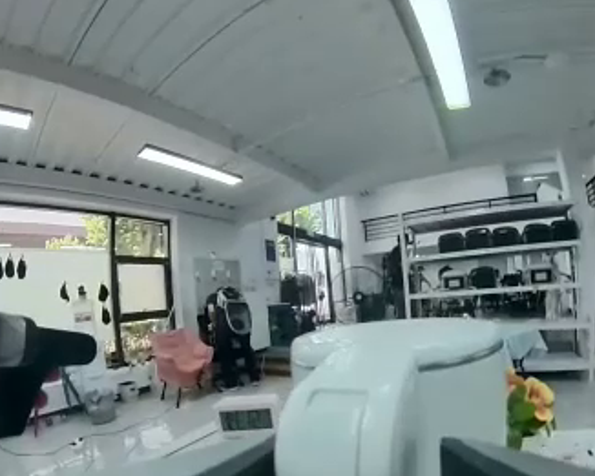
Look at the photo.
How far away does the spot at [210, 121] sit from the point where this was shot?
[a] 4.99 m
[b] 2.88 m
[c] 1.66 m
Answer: [b] 2.88 m
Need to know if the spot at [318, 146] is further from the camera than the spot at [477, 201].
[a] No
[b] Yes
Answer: [a] No
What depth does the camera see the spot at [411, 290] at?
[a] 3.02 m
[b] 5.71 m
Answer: [a] 3.02 m
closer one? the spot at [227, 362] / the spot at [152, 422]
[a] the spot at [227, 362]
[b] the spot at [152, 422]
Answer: [b] the spot at [152, 422]
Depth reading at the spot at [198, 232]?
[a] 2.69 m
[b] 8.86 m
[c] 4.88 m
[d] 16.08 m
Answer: [c] 4.88 m
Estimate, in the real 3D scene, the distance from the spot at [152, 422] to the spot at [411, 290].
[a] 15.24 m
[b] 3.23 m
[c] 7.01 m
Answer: [b] 3.23 m
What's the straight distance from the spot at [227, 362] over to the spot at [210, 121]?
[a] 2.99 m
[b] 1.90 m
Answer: [a] 2.99 m
